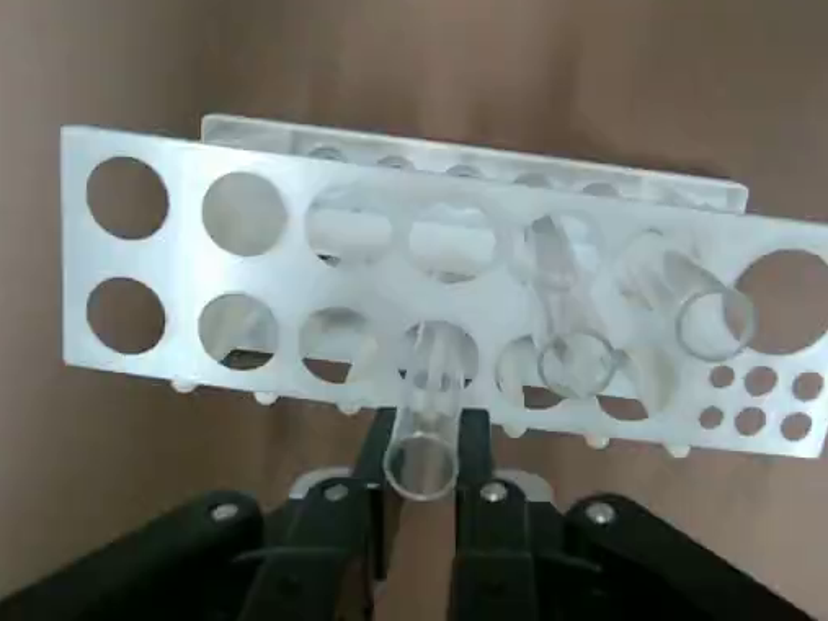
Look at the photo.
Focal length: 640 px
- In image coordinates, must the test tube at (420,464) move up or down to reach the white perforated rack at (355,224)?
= up
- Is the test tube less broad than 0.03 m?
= Yes.
